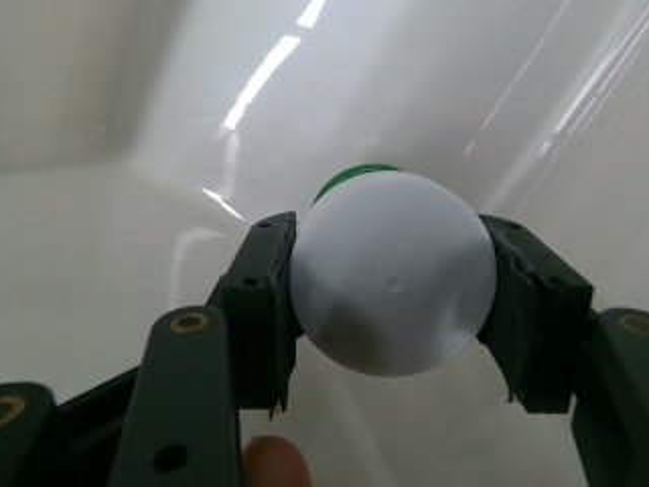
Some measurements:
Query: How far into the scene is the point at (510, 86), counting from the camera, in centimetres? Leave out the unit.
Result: 14.5
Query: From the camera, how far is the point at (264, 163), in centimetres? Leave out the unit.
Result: 16.3
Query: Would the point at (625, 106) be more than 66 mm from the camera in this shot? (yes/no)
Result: yes
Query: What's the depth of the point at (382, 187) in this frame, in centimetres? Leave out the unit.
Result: 8.6
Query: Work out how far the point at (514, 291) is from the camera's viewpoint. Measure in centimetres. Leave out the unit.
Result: 8.2
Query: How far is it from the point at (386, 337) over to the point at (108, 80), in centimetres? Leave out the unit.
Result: 13.6
